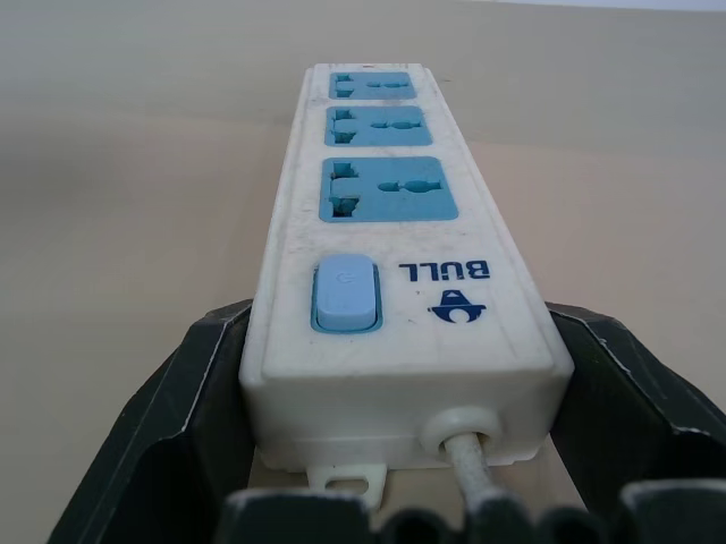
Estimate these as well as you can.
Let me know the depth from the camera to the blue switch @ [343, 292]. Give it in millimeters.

79mm

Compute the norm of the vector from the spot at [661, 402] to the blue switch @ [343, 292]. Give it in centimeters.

5.0cm

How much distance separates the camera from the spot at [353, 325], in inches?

3.0in

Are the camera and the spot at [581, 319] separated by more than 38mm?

Yes

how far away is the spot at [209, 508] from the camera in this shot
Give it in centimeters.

6.3cm

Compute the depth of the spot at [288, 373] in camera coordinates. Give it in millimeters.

69mm

